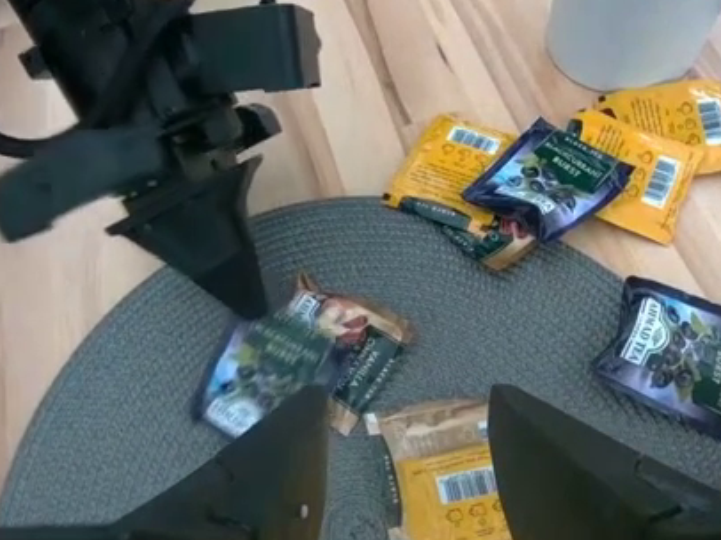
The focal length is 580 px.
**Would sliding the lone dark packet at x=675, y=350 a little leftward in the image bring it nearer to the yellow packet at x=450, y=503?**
yes

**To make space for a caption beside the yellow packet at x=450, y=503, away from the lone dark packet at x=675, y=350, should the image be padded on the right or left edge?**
left

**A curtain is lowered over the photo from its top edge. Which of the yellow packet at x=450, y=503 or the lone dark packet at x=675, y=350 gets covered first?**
the lone dark packet

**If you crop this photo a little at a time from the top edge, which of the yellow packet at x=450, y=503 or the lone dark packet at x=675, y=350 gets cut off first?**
the lone dark packet

